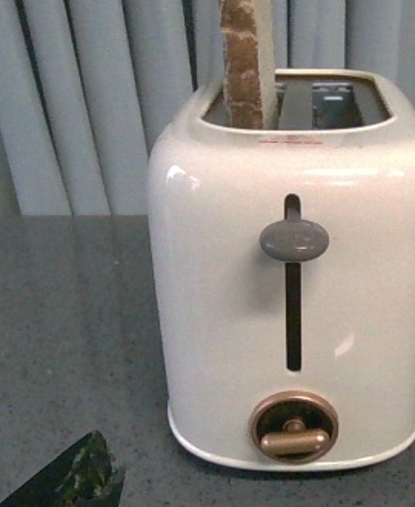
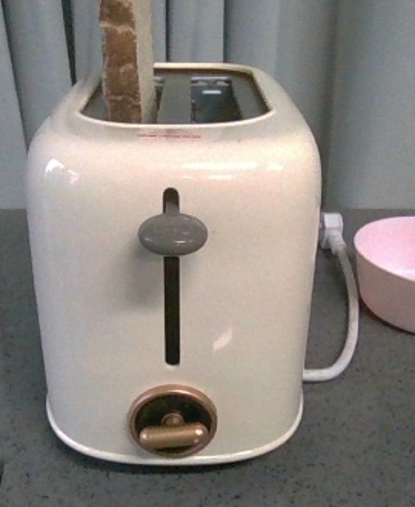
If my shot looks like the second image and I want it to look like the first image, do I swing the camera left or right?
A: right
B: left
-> B
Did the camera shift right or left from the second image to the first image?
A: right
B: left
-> B
